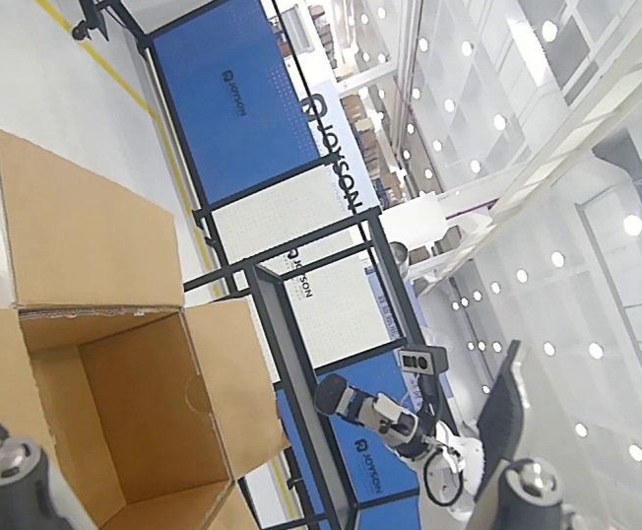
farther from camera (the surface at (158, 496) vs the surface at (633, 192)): the surface at (633, 192)
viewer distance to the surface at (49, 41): 2.2 metres
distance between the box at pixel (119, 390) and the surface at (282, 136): 3.1 metres
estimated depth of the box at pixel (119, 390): 0.6 metres
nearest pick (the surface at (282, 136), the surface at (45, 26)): the surface at (45, 26)
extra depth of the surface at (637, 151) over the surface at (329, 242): 1.6 metres
